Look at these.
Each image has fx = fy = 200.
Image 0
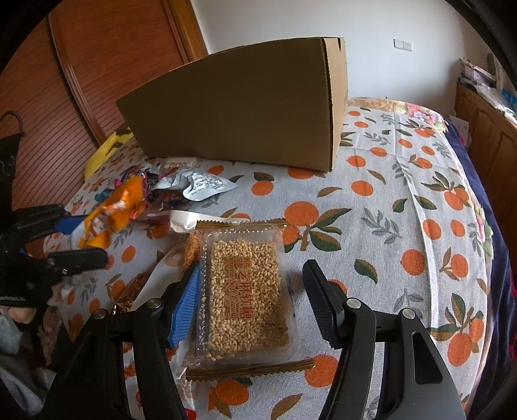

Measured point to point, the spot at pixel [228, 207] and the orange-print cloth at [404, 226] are 151 mm apart.
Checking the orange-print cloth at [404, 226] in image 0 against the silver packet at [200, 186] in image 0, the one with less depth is the orange-print cloth.
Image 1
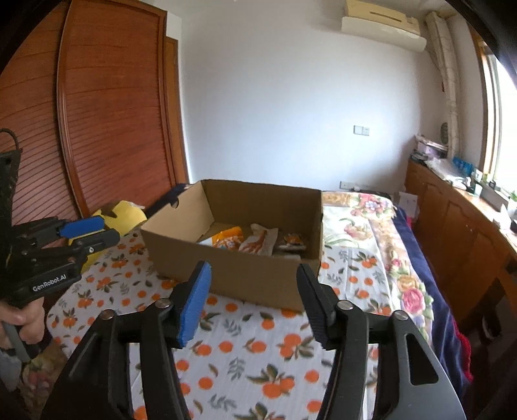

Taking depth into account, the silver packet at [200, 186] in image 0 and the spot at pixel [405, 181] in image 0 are 191 mm apart.
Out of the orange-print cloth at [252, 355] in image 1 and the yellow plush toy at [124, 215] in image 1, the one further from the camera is the yellow plush toy.
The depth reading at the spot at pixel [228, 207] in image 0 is 177 mm.
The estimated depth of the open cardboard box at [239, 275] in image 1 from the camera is 282 mm.
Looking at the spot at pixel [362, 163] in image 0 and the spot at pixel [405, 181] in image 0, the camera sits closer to the spot at pixel [405, 181] in image 0.
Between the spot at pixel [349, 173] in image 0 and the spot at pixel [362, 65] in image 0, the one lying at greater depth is the spot at pixel [362, 65] in image 0.
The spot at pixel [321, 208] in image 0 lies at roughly 153 mm from the camera.
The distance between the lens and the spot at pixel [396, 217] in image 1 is 987 mm.
